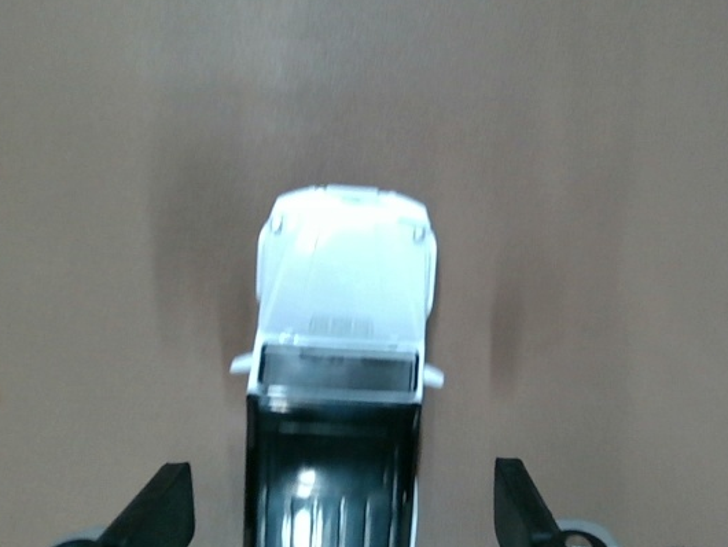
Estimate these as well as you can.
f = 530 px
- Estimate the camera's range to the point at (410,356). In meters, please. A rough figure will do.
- Looks like 0.14m.
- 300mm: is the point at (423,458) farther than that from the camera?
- no
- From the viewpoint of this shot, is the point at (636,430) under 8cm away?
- no
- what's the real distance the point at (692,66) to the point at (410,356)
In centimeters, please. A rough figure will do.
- Just about 13cm.
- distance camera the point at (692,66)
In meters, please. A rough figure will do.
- It's 0.16m away.
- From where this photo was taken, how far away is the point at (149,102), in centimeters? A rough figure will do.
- Looks like 17cm.
